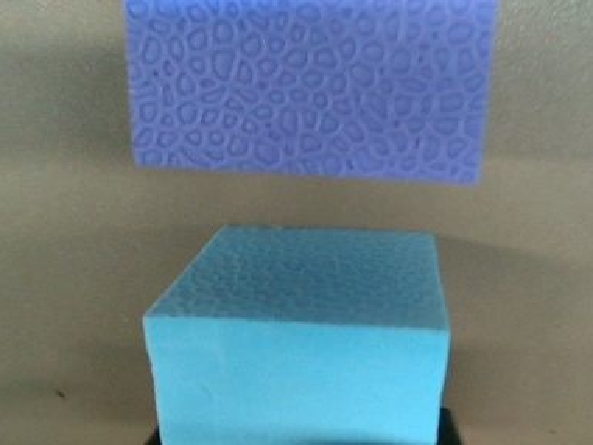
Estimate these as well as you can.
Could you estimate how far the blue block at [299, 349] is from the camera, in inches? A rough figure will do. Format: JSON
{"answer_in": 5}
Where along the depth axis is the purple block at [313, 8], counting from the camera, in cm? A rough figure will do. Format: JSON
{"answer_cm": 9}
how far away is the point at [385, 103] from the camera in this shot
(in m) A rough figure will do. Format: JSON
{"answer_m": 0.09}
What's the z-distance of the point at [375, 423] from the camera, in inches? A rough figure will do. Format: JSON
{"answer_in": 5}
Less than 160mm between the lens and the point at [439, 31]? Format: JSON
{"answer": true}
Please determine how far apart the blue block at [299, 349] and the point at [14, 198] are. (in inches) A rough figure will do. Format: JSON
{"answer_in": 4}
